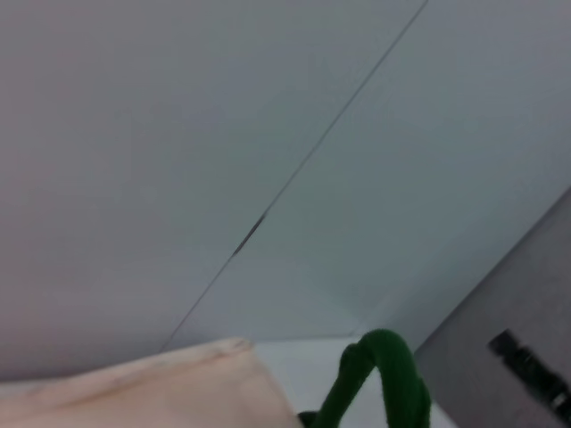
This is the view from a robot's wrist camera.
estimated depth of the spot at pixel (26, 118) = 11.1 in
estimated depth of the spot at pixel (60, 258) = 13.9 in
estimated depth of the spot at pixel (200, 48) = 12.3 in
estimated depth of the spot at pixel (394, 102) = 17.9 in
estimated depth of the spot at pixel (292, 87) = 14.7 in
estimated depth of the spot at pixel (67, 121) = 11.6 in
